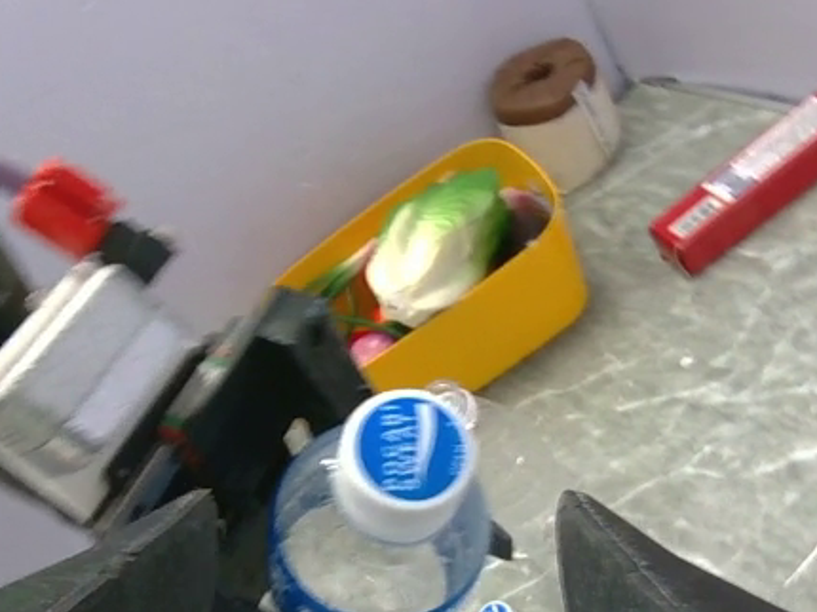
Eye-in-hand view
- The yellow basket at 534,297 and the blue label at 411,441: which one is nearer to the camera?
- The blue label.
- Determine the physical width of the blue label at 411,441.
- 0.024 m.
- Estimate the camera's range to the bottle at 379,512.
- 0.166 m.
